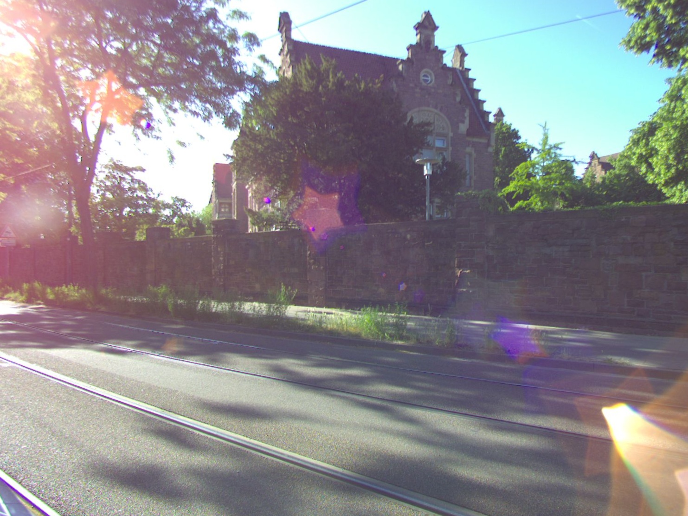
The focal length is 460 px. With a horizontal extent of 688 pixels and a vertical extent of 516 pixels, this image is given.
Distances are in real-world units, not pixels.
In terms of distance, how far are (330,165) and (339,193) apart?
4.67 metres

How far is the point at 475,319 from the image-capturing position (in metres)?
10.3

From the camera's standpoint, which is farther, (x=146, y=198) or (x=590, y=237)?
(x=146, y=198)

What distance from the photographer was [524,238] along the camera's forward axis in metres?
9.67

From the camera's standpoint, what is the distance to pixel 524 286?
9.66 metres

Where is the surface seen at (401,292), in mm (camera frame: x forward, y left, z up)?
(11678, -1448, -852)

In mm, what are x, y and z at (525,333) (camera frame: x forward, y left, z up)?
(8500, -3378, -1357)

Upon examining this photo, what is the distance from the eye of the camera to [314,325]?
31.7 ft

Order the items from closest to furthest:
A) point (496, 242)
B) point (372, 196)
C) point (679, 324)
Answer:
point (679, 324) < point (496, 242) < point (372, 196)

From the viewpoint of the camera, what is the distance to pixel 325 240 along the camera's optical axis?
1321cm

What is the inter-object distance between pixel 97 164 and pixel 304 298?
327 inches

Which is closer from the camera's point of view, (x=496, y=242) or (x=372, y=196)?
(x=496, y=242)

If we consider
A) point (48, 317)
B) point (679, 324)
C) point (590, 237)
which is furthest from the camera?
point (48, 317)

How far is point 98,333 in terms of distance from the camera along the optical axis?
1052 cm

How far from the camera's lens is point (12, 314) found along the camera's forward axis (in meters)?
14.8

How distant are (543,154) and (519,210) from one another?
36.1 m

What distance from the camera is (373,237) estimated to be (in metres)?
12.2

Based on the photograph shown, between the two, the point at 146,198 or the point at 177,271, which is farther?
the point at 146,198

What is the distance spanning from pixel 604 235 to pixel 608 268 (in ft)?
2.02

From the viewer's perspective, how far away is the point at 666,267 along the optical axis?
8.05 m

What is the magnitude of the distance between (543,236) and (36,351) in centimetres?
975

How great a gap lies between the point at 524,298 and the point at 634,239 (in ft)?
7.64

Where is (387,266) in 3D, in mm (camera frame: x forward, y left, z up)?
(11909, -1125, -198)
